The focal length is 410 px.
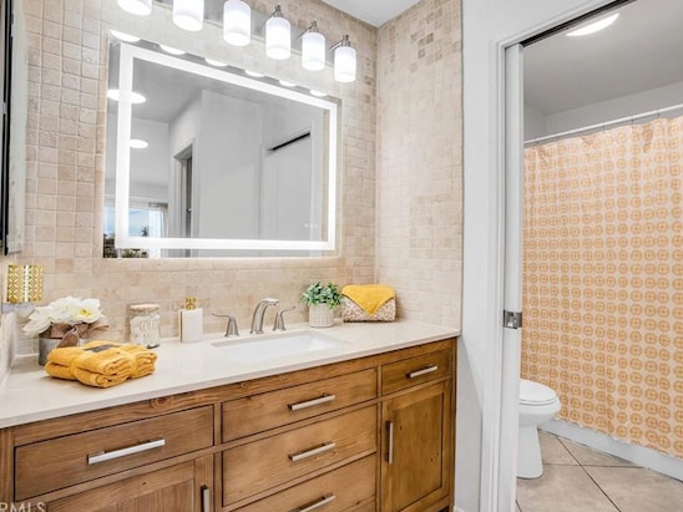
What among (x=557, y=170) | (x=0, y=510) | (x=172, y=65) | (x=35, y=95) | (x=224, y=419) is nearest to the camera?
(x=0, y=510)

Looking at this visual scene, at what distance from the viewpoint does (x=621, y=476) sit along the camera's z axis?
213 cm

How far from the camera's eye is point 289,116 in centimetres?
199

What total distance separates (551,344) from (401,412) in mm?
1558

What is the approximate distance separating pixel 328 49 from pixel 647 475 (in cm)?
283

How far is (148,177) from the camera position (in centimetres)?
161

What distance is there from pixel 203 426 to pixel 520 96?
1677 millimetres

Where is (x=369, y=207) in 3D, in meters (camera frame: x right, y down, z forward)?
(0.16, -0.27, 2.23)

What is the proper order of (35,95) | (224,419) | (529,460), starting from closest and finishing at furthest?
(224,419) < (35,95) < (529,460)

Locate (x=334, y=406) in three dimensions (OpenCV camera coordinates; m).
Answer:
(-0.02, 0.51, 1.38)

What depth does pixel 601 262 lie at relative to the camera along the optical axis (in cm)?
238

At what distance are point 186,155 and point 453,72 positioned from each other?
1233mm

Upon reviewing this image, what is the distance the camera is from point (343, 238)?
2140 mm

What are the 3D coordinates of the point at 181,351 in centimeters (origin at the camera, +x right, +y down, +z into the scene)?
(-56, 34, 145)

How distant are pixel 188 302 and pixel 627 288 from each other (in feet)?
7.66

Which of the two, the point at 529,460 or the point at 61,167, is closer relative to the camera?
the point at 61,167

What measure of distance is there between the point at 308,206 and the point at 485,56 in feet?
3.44

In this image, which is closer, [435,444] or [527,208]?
[435,444]

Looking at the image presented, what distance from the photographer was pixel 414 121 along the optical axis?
6.65ft

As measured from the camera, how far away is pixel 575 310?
2495 mm

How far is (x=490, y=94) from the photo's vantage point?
1673 mm

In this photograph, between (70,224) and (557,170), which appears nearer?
(70,224)

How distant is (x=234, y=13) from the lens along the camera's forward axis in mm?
1641
